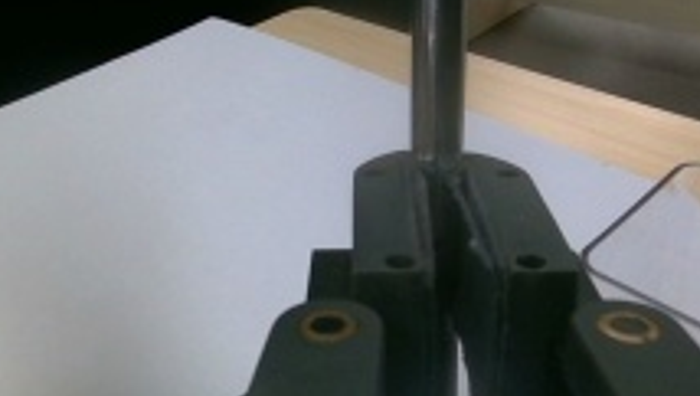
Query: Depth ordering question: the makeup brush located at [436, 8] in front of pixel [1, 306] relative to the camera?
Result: yes
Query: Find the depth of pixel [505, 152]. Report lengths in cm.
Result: Somewhere near 40.2 centimeters.
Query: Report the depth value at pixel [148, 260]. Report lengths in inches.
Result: 14.4 inches.
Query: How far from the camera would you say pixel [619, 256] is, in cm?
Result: Approximately 18.9 centimeters.
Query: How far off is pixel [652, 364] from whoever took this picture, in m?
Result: Roughly 0.063 meters from the viewpoint.
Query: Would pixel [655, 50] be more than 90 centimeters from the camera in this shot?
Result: yes
